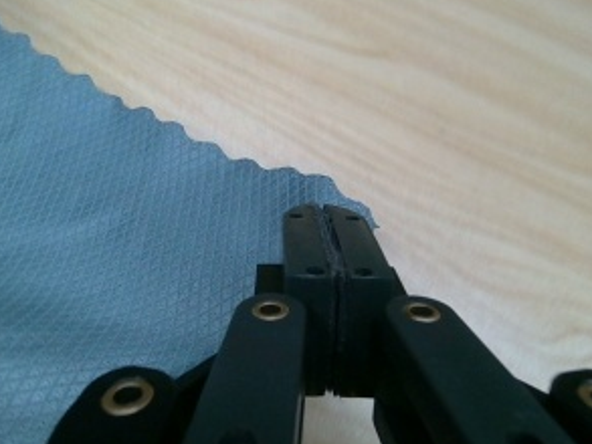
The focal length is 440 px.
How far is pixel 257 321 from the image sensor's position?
6.8 centimetres

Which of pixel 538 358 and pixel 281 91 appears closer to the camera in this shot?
pixel 538 358

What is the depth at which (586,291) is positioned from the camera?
0.460 feet

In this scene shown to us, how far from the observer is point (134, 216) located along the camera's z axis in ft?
0.401

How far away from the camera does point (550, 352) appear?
129 millimetres

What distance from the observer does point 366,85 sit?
175 mm

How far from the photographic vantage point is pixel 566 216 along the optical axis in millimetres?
154

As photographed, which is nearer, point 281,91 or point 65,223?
point 65,223

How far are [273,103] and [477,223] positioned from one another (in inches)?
3.31

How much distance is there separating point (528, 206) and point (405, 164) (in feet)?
0.146

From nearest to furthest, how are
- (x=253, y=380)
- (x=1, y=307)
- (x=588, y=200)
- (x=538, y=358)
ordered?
(x=253, y=380) < (x=1, y=307) < (x=538, y=358) < (x=588, y=200)

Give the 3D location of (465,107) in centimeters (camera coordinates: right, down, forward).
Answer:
(6.6, -4.5, 17.4)

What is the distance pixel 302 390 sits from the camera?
0.059 metres

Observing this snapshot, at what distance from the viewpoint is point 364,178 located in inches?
6.01

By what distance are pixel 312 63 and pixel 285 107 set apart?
0.027m

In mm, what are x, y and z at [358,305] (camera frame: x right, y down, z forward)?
(11, 15, 76)

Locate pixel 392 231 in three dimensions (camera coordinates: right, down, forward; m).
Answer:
(0.031, 0.003, 0.144)

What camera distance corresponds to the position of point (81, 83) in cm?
15.4

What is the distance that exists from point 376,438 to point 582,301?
79mm

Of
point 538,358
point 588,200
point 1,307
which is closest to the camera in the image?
point 1,307

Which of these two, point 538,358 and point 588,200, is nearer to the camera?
point 538,358

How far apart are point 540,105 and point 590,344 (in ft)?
0.314
